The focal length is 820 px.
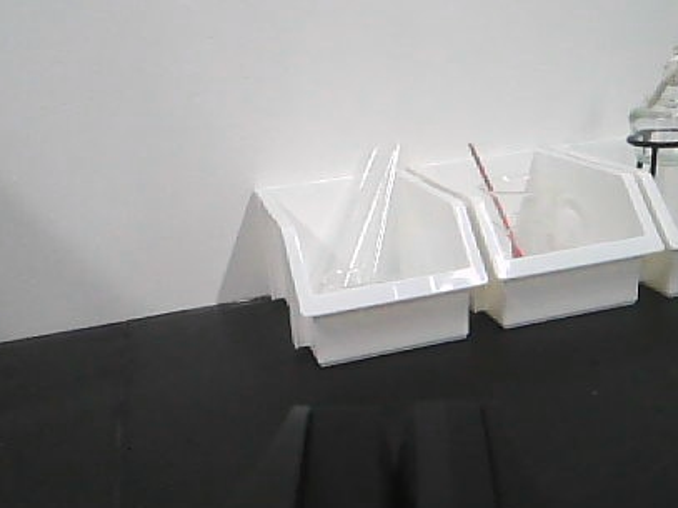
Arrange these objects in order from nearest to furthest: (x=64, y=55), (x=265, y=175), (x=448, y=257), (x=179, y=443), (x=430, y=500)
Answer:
(x=430, y=500), (x=179, y=443), (x=448, y=257), (x=64, y=55), (x=265, y=175)

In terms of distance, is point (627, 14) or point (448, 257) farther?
point (627, 14)

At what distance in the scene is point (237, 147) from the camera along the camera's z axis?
0.805 metres

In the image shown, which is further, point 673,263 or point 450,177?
point 450,177

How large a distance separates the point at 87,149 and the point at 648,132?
1.704 feet

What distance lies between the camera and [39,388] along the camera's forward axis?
676 mm

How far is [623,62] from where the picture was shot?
34.55 inches

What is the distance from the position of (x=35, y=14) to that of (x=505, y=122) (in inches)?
18.18

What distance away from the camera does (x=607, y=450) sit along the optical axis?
489 mm

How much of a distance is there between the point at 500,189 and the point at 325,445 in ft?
2.583

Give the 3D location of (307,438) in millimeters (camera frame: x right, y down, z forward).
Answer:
(-4, 24, 106)

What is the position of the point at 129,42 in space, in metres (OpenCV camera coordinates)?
(-0.188, -0.191, 0.759)

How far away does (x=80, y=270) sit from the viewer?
2.623 ft

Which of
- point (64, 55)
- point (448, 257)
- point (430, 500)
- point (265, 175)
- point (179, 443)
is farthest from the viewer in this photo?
point (265, 175)

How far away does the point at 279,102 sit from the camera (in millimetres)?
803

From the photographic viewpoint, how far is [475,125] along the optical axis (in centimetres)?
85.7

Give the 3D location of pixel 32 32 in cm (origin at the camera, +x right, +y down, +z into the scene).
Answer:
(-26.5, -19.3, 74.0)

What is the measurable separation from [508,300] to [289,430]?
1.917ft

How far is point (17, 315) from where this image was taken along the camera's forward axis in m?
0.796

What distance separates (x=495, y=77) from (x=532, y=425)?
43.9 centimetres

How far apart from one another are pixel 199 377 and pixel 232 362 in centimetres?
3.4

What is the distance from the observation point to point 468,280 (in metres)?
0.642

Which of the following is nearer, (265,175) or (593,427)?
(593,427)
